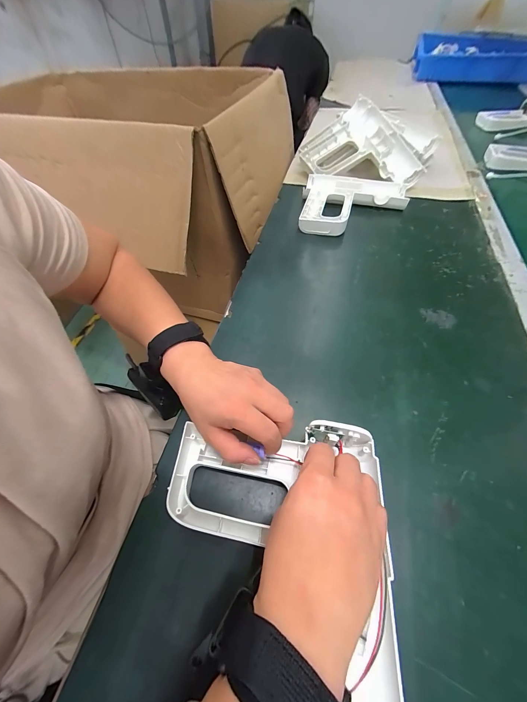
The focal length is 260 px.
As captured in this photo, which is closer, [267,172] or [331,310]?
[331,310]

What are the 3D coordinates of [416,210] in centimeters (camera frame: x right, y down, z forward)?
(31.8, -29.4, 55.9)

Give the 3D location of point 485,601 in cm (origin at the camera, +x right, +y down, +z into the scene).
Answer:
(17.5, 19.9, 20.6)

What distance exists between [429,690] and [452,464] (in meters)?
0.166

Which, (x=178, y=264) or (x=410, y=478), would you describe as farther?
(x=178, y=264)

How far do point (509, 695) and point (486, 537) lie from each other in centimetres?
9.3

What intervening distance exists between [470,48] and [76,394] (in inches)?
75.17

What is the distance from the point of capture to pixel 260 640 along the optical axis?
117 millimetres

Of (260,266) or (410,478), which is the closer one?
(410,478)

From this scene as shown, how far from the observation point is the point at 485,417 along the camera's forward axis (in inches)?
11.51

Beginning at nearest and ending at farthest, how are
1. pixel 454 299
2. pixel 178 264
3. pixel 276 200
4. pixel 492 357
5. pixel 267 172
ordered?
1. pixel 492 357
2. pixel 454 299
3. pixel 178 264
4. pixel 267 172
5. pixel 276 200

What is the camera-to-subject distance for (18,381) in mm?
149

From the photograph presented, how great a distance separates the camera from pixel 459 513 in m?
0.238

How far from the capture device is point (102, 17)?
145.6 cm

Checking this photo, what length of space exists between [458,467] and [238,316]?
0.306 metres

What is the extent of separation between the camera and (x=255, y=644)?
0.116m

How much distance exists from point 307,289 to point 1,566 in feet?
1.341

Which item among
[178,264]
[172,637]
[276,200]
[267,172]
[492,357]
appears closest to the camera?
[172,637]

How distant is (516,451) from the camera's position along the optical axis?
0.269 m

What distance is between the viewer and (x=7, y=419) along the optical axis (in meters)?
0.141

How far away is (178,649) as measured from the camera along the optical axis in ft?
0.609

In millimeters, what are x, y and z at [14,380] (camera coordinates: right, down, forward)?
(-145, 17, 147)

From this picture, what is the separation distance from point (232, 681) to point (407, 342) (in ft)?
1.146
